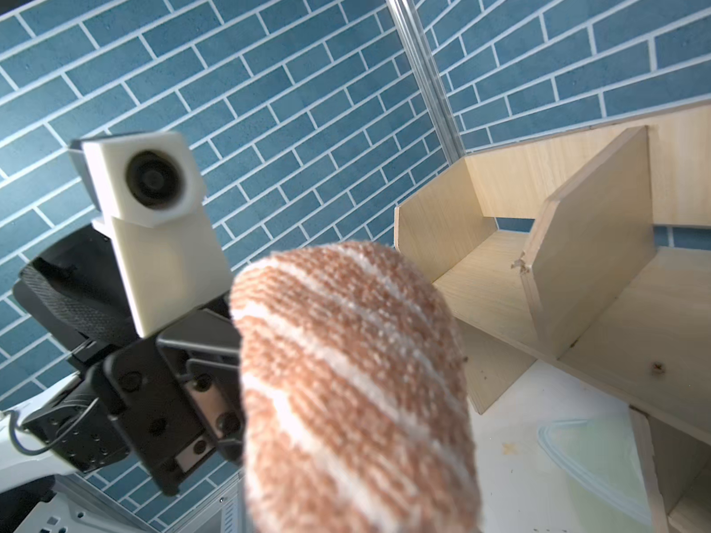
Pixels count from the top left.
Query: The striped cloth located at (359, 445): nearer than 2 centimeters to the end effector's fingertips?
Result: no
